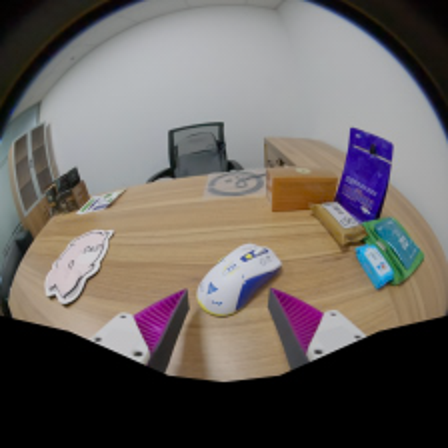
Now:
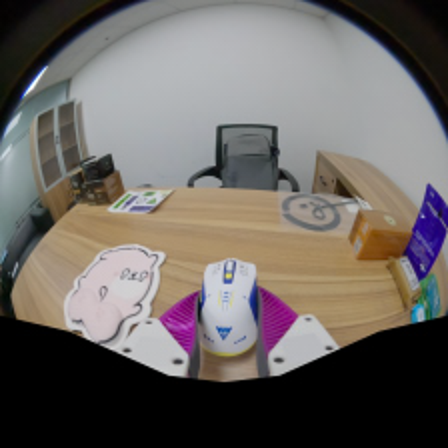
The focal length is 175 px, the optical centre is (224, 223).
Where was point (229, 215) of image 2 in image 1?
[163, 197]
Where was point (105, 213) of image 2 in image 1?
[74, 216]
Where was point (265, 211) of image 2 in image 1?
[193, 189]
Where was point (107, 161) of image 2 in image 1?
[73, 173]
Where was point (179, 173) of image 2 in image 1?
[141, 180]
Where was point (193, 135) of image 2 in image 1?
[150, 142]
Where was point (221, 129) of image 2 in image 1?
[172, 132]
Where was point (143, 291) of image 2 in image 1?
[96, 256]
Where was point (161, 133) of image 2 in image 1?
[121, 145]
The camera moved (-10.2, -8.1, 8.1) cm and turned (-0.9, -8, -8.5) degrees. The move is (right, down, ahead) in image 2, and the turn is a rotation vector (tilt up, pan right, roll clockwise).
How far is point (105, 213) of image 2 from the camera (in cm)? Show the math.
Same point in image 1: (74, 216)
Lens distortion: too large to triangulate
Depth: about 47.8 cm
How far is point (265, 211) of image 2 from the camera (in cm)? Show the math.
Same point in image 1: (193, 189)
Lens distortion: small
Corrected for the turn = (193, 189) rotated by (0.9, 8, 8.5) degrees = (223, 184)
Disparity in x = 223 - 265 = -42 px
Pixels from centre = 223 - 224 = -1 px
Depth = (focal length * move right - pixels from centre * move ahead) / disparity = (175 * (-10.2) - (-1) * 8.1) / (-42) = (-1785 - (-8.1)) / (-42) = -1776.9 / (-42) = 42.3 cm
